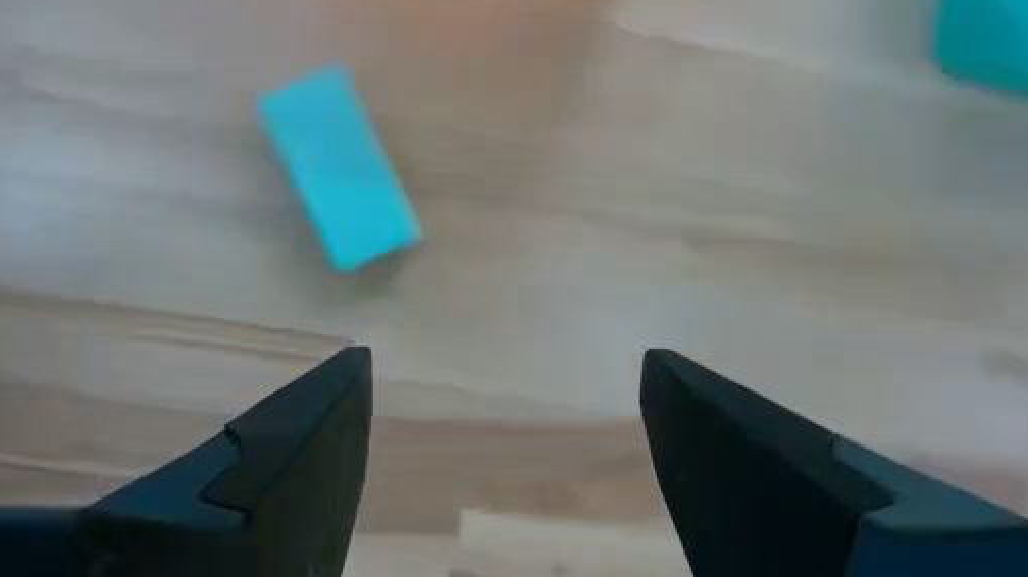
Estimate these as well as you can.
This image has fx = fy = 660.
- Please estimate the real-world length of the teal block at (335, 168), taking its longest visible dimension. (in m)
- 0.060 metres
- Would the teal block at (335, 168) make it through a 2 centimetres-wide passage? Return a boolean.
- false
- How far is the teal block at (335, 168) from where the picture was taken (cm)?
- 20.4 centimetres
